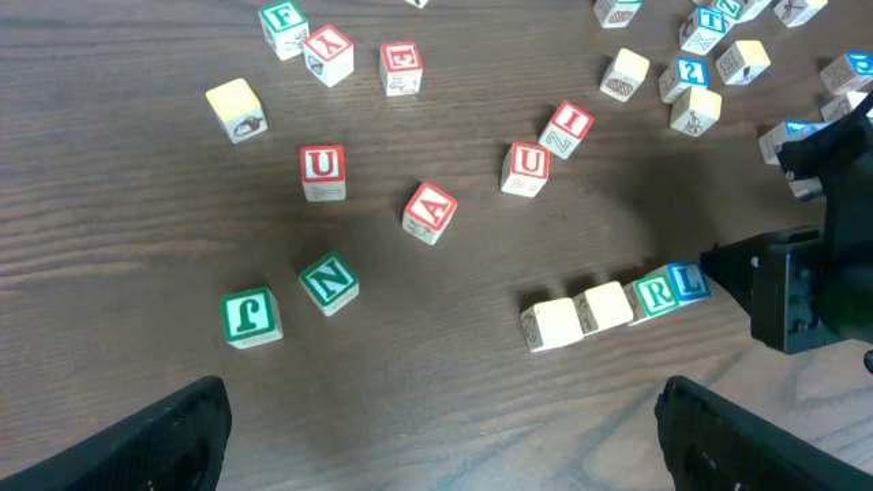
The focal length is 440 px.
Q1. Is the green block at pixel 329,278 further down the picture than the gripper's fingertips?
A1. No

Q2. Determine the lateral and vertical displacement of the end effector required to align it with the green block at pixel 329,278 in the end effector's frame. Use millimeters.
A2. 71 mm left; 74 mm down

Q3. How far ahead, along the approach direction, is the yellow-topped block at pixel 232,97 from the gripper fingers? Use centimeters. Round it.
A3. About 27 cm

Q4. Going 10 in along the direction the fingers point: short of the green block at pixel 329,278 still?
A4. No

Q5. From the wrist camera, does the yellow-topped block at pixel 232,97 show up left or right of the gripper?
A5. Left

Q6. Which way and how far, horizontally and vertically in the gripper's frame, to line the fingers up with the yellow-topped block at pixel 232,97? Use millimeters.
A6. 152 mm left; 28 mm up

